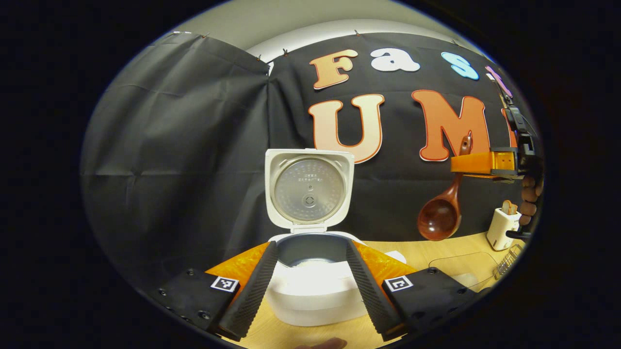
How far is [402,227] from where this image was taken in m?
0.528

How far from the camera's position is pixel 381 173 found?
527 mm

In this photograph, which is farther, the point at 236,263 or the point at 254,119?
the point at 254,119

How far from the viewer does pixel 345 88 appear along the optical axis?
57.8 centimetres

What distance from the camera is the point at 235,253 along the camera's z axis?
1.872 feet

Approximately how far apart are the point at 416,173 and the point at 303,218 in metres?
0.419

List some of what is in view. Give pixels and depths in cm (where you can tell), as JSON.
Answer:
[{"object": "pale wood-grain table", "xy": [427, 252], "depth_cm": 40.8}, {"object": "chopstick holder", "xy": [502, 225]}, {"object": "clear flat sheet", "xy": [465, 267]}, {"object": "rice cooker", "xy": [310, 286]}]

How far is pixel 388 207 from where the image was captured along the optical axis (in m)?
0.538

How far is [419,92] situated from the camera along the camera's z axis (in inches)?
15.38

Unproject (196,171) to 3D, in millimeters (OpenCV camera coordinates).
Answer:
(-457, -26, 504)

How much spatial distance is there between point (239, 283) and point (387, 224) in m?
0.628

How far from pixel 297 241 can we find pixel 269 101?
3.000 feet

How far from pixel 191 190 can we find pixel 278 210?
0.388 m

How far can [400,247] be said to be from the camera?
508mm

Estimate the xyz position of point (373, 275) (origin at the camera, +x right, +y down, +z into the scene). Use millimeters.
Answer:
(42, 74, 76)

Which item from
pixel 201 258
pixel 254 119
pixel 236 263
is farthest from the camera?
pixel 254 119

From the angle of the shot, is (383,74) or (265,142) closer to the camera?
(383,74)

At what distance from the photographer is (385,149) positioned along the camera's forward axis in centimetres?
50.4
